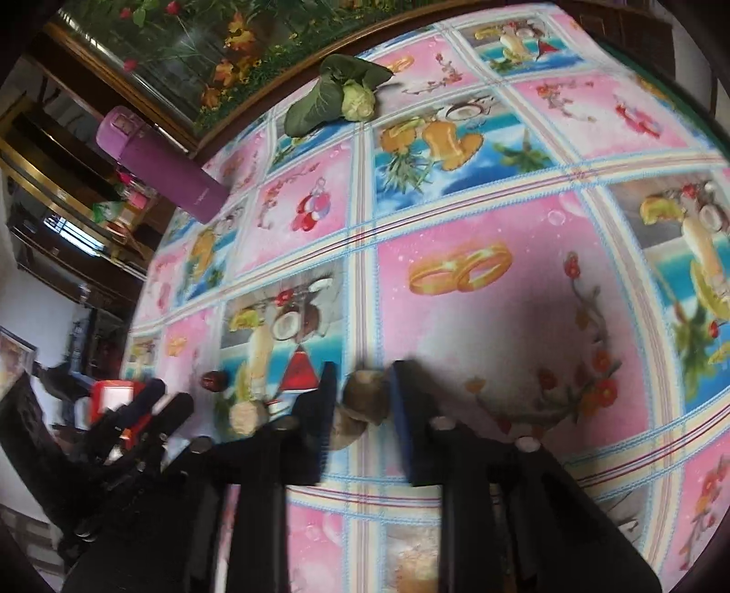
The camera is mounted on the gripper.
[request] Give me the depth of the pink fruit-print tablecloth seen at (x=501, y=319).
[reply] 11.3 centimeters
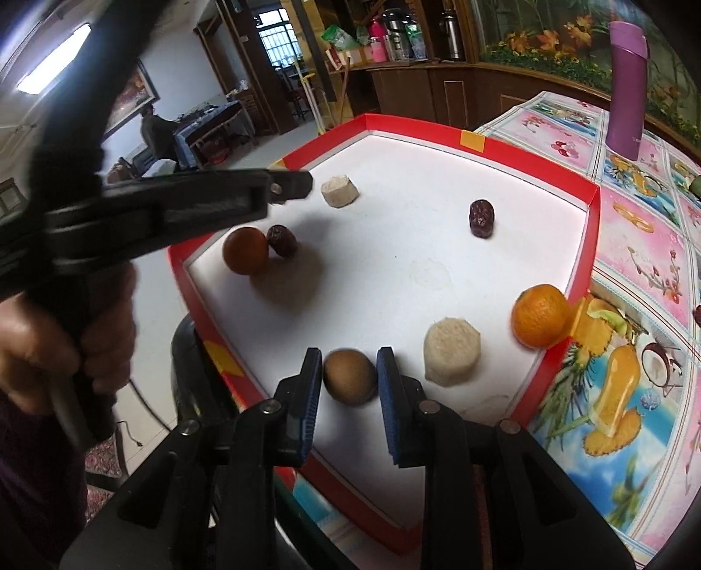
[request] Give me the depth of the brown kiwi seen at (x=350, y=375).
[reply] 10.8 centimeters
